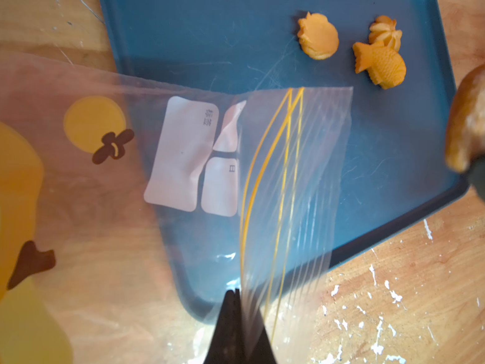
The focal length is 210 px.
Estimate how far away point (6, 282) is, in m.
0.13
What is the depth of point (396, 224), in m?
0.23
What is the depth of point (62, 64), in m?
0.14
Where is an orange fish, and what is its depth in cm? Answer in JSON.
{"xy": [378, 59], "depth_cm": 21.8}
